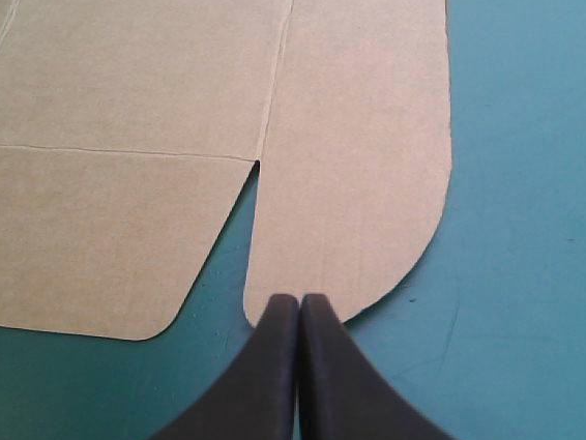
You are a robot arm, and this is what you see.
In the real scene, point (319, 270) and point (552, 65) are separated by 14.6 cm, point to point.
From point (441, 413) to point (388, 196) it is 8.5 cm.
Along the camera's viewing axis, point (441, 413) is 18.1 cm out.
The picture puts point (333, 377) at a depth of 8.4 cm.
